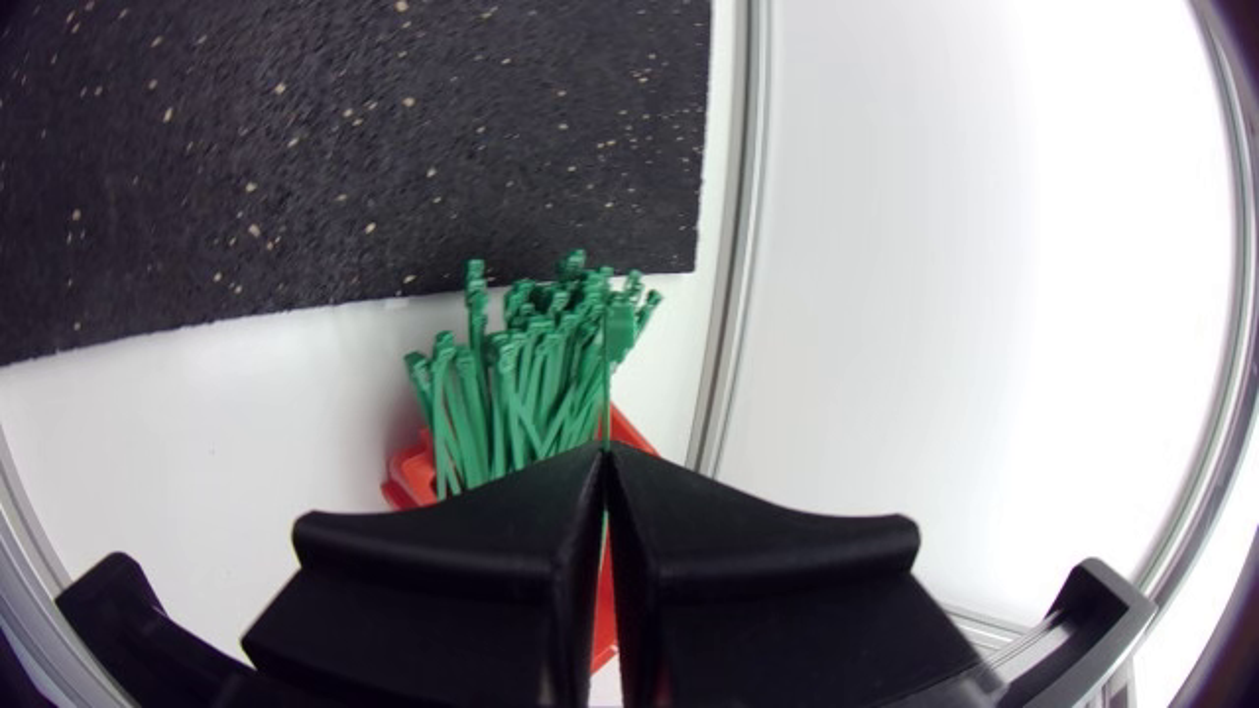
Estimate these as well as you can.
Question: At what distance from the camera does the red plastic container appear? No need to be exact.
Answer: 194mm

